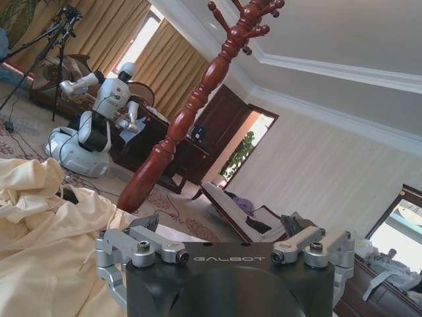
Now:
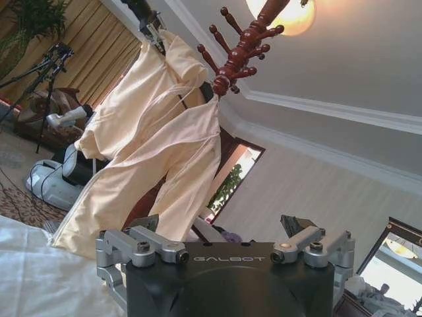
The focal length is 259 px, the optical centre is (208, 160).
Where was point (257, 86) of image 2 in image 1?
[272, 48]
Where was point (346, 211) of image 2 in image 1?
[359, 178]
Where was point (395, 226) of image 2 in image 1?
[409, 193]
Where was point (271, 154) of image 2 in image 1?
[284, 121]
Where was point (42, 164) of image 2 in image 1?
[59, 131]
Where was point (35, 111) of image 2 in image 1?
[48, 78]
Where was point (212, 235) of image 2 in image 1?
[224, 200]
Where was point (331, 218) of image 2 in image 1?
[343, 185]
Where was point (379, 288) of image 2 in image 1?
[386, 252]
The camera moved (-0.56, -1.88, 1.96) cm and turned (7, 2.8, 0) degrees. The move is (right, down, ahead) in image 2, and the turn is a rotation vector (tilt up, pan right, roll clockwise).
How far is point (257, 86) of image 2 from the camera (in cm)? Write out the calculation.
Match in image 1: (272, 48)
Lens distortion: small
Without the rotation = (272, 48) rotated by (-7, -2.8, 0) degrees = (256, 85)
Disparity in x = 256 - 257 = -1 px, too small to triangulate
Depth: about 405.9 cm
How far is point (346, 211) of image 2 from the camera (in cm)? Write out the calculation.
Match in image 1: (359, 178)
Lens distortion: small
Without the rotation = (359, 178) rotated by (-7, -2.8, 0) degrees = (345, 209)
Disparity in y = 209 - 211 = -2 px, too small to triangulate
Depth: about 343.4 cm
